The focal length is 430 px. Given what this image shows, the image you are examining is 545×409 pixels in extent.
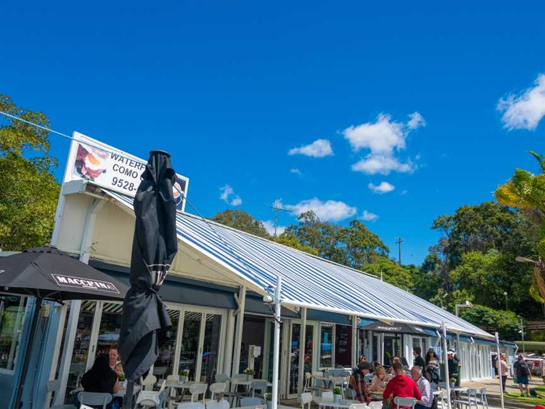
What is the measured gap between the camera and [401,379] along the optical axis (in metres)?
7.10

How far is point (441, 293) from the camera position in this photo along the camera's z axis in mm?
39219

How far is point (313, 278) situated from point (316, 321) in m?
6.17

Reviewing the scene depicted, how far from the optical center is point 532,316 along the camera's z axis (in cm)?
3869

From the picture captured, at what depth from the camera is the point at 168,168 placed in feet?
13.3

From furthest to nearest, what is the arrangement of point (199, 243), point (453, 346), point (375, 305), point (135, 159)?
point (453, 346), point (135, 159), point (375, 305), point (199, 243)

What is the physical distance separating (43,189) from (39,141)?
1.91 metres

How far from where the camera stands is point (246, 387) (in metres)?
10.5

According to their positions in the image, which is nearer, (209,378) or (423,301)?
(209,378)

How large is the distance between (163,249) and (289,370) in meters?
10.2

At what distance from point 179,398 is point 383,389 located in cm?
439

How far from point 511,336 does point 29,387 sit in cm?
3851

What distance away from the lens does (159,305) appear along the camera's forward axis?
3.67m

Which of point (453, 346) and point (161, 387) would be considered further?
point (453, 346)

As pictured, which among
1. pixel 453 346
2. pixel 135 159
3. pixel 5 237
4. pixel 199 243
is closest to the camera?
pixel 199 243

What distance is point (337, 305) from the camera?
600cm

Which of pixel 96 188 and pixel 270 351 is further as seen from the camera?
pixel 270 351

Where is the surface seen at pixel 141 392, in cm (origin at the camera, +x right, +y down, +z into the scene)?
(-209, 299, 686)

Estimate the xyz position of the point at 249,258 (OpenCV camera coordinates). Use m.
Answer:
(-0.37, 0.88, 7.00)

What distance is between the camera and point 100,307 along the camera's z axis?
827 centimetres

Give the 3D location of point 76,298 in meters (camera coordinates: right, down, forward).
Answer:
(-2.94, 1.41, 6.46)

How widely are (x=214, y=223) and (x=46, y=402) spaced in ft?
15.8

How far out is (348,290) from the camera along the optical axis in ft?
26.9
